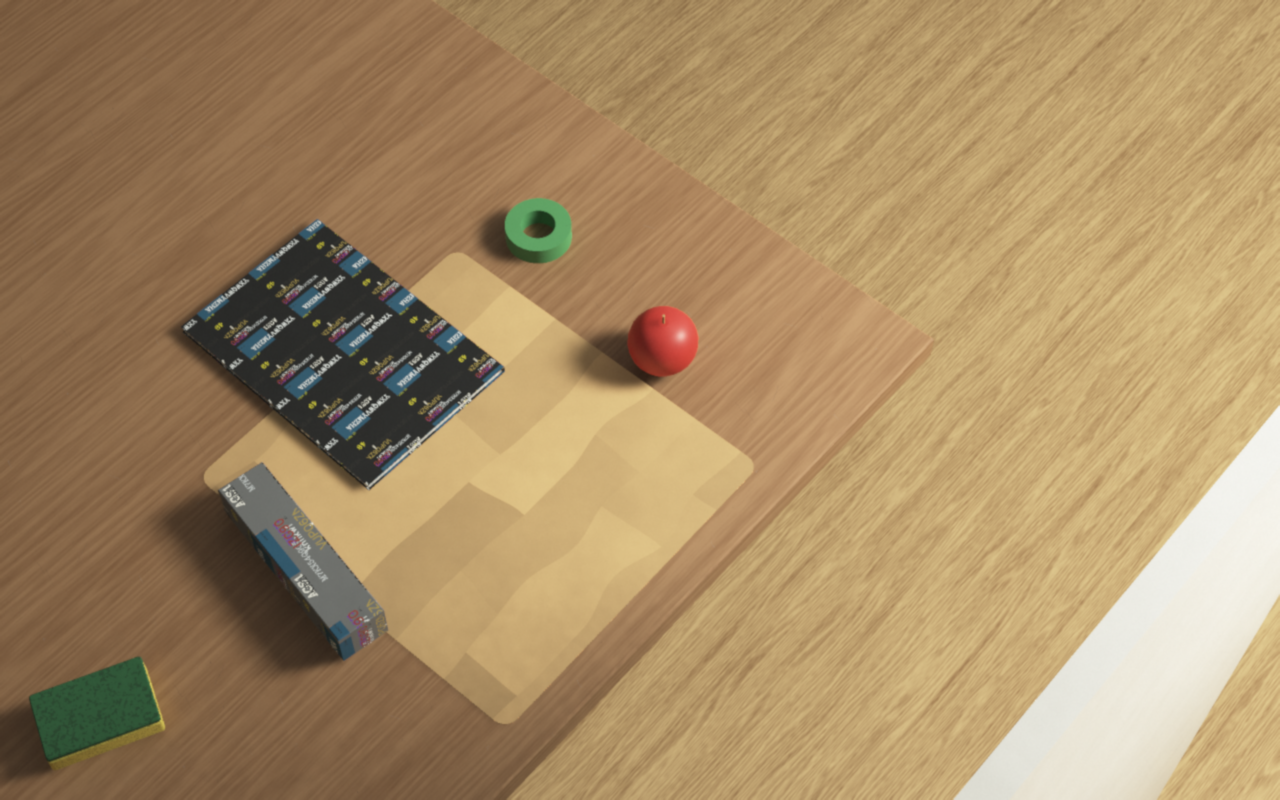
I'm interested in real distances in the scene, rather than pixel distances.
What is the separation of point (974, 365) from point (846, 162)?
393 mm

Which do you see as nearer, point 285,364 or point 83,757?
point 83,757

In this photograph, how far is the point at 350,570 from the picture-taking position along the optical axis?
5.345ft

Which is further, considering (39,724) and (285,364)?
(285,364)

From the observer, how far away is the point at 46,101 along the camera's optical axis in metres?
1.944

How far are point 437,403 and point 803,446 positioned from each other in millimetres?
318

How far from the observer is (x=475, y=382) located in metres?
1.762

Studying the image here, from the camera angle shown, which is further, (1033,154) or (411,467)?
(1033,154)

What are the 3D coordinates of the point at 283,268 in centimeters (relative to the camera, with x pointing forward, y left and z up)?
(182.7, 32.2, 11.9)

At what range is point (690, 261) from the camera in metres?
1.847

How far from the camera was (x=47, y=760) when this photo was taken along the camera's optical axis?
155.8cm

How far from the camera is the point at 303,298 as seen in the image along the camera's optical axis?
1.809 metres

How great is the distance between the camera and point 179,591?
166.1cm

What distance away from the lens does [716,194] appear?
6.197ft

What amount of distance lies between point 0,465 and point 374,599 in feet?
1.199

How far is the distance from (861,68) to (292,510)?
5.501ft

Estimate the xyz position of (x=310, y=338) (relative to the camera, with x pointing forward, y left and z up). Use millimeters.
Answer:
(1786, 291, 54)
